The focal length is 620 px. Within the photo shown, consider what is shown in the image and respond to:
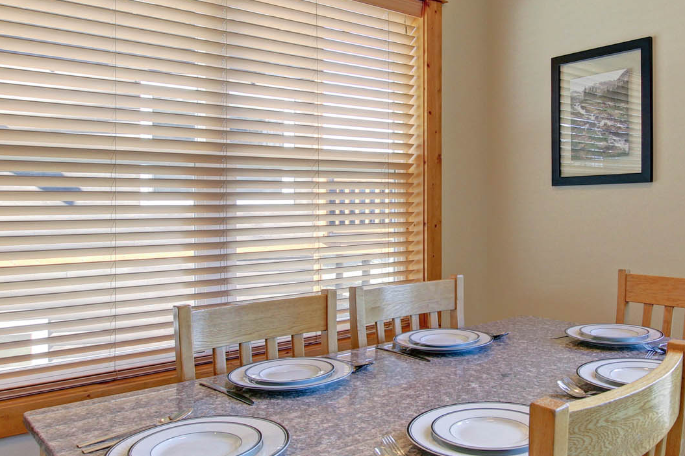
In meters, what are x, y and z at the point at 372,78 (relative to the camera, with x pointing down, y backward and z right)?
(-0.68, -2.80, 0.15)

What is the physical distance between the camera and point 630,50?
94.7 inches

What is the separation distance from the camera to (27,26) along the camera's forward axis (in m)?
2.07

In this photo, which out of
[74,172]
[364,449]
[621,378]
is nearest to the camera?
[364,449]

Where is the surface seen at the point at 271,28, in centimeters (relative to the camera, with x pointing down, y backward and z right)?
(-80, -252, -27)

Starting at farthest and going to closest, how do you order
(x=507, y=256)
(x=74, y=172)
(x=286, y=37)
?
(x=507, y=256), (x=286, y=37), (x=74, y=172)

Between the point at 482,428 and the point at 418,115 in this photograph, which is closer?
the point at 482,428

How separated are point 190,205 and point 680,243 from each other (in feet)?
6.08

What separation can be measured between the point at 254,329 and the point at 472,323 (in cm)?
173

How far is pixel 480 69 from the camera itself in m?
3.11

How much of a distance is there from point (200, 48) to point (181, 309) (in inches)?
46.4

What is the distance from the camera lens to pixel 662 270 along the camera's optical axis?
229 cm

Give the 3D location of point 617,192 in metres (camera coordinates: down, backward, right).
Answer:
(-0.15, -2.48, 1.17)

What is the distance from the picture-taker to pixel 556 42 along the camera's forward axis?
2.75 m

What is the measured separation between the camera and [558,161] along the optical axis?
9.00ft

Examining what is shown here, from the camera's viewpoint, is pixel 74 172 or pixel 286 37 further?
pixel 286 37

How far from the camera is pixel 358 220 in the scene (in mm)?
2801

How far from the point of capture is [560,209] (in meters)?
2.75

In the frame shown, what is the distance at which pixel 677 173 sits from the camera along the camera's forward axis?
2239 millimetres

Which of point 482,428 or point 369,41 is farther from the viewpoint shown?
point 369,41

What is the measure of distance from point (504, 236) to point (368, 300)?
1.38 metres

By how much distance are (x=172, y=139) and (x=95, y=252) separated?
0.46 meters

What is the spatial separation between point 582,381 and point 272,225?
4.91ft
